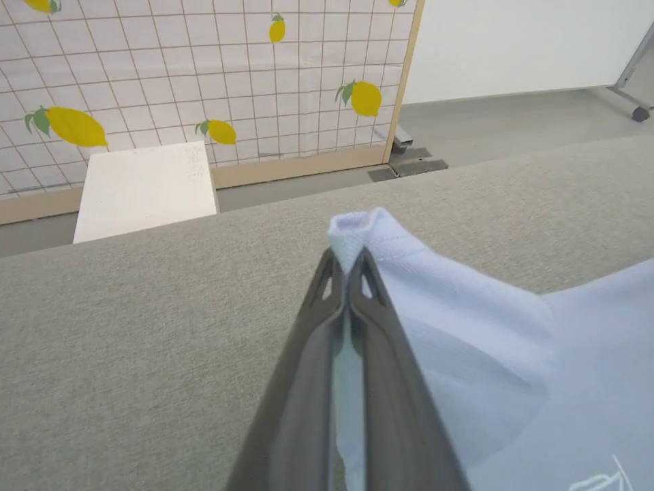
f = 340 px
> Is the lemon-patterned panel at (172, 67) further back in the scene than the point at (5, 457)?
Yep.
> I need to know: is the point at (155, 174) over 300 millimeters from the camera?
Yep.
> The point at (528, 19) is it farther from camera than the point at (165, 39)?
Yep.
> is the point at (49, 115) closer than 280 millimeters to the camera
Nope.
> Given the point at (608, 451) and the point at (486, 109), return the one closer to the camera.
The point at (608, 451).
